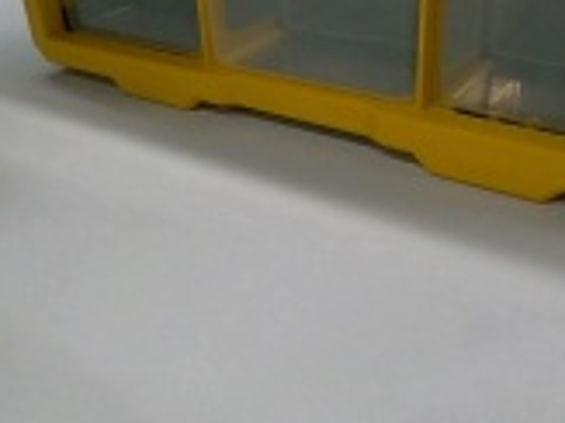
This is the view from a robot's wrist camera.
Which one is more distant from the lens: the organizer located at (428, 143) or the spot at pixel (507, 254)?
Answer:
the organizer located at (428, 143)
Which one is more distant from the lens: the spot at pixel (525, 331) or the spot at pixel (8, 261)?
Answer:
the spot at pixel (8, 261)
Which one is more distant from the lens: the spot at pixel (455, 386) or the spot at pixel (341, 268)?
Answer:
the spot at pixel (341, 268)
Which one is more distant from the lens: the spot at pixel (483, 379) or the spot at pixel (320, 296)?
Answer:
the spot at pixel (320, 296)
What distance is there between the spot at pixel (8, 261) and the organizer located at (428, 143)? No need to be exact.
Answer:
roughly 7 in
